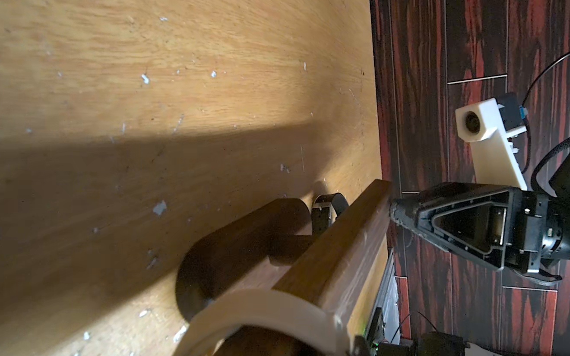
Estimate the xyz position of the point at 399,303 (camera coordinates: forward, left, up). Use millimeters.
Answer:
(746, -314, -321)

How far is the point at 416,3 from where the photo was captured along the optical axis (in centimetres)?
57.2

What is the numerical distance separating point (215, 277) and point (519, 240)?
8.80 inches

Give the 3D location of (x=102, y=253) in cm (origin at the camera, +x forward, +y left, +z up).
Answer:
(13.1, 7.2, -2.9)

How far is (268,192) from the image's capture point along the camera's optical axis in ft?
0.78

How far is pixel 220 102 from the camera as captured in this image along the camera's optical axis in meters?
0.20

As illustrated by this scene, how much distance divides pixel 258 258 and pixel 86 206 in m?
0.10

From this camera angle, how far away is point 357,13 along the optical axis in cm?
48.9

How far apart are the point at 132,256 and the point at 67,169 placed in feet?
0.14

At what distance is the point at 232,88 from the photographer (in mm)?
204

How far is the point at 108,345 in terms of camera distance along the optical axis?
131 mm

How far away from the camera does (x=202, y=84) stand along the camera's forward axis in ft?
0.60

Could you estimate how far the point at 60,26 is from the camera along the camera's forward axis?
123mm

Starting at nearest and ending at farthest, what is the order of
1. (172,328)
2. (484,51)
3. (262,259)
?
(172,328) → (262,259) → (484,51)

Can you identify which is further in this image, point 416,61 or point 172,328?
point 416,61

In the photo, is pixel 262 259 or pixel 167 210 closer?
pixel 167 210

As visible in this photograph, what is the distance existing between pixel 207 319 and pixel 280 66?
0.21m

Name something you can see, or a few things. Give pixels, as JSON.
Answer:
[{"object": "stand", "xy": [325, 254]}]
